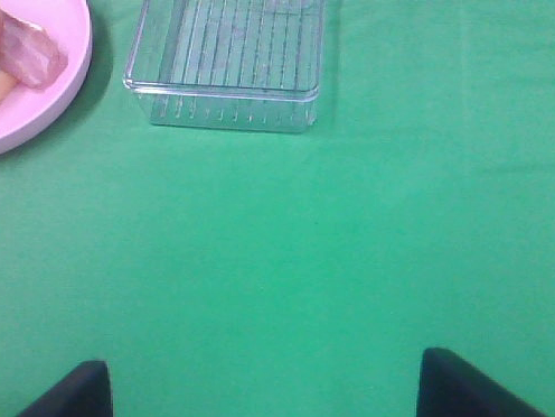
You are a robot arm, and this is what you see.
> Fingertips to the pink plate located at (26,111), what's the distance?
14.3 inches
